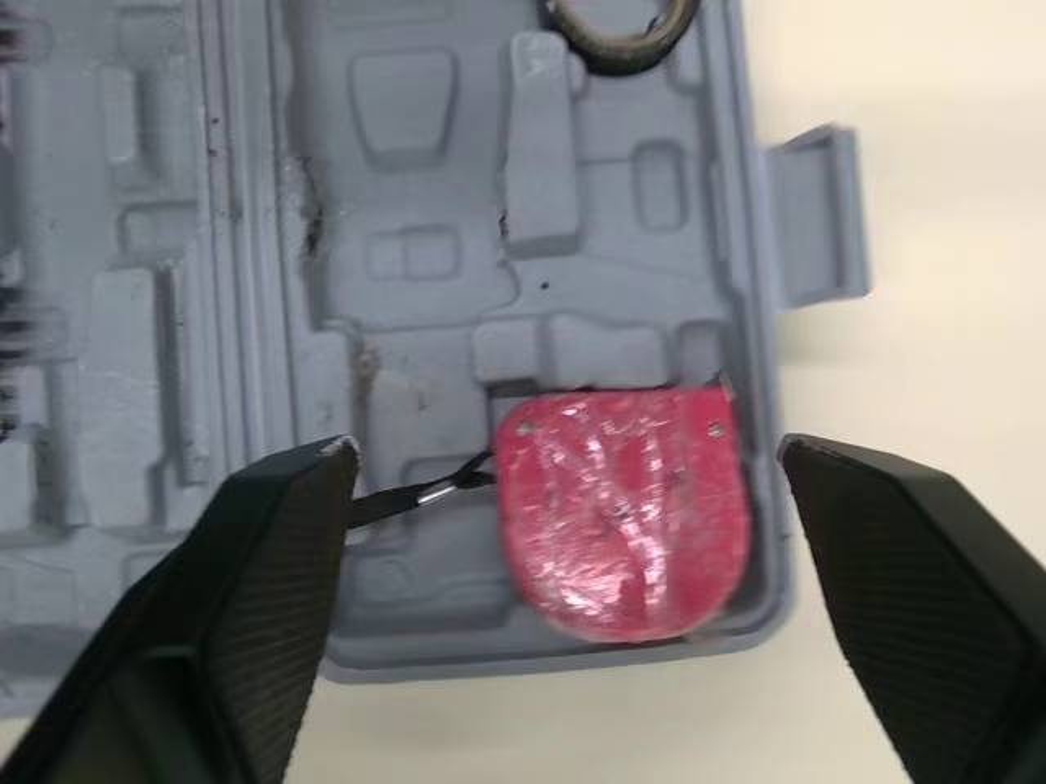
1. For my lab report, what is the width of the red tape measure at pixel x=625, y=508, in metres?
0.056
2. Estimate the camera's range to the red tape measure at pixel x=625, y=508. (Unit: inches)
5.6
